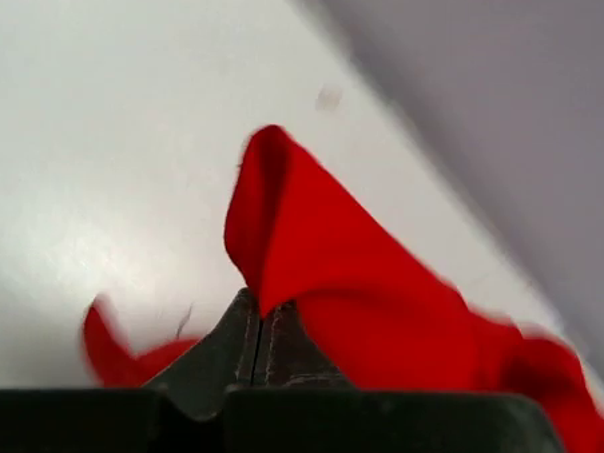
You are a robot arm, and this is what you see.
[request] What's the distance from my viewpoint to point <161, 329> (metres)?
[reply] 0.430 m
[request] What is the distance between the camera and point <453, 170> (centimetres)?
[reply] 66.0 cm
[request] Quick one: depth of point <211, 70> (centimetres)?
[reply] 50.4 cm
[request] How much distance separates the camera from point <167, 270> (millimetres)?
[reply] 443 mm
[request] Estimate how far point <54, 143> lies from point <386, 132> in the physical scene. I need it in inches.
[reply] 14.1 in
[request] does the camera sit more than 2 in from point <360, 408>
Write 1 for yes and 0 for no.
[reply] 0
